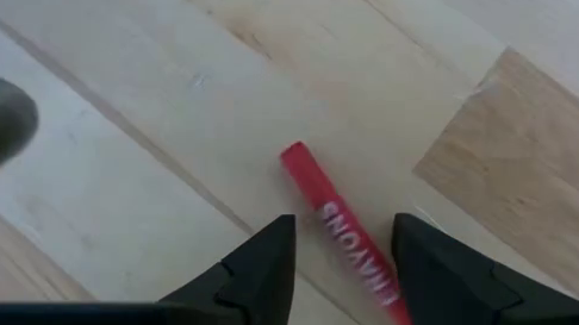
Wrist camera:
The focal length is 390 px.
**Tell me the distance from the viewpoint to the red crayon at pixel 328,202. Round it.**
0.10 m.

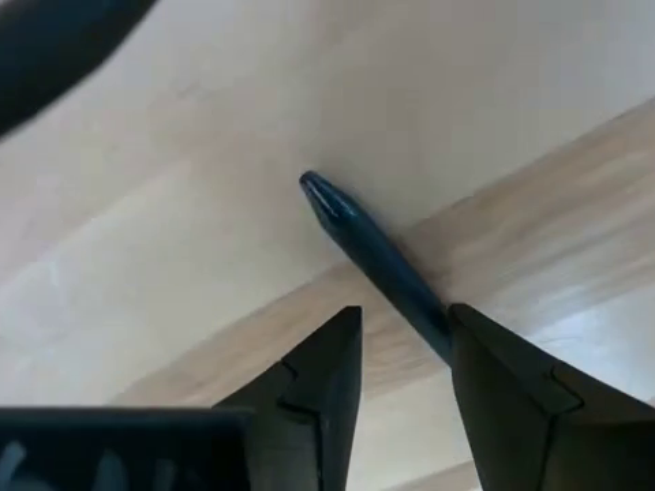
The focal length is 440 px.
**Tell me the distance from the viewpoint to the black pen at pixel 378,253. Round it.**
0.10 m.

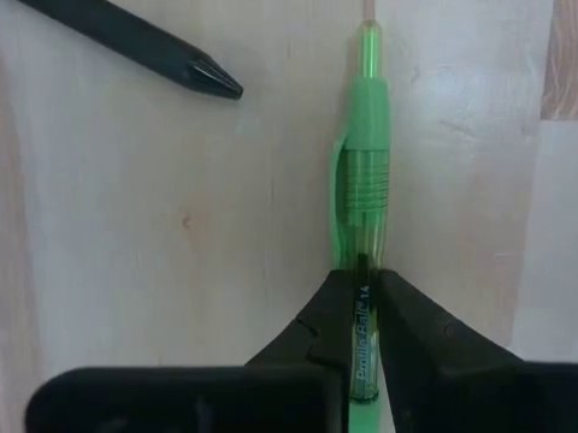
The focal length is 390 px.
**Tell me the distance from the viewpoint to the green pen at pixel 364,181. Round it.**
0.10 m.

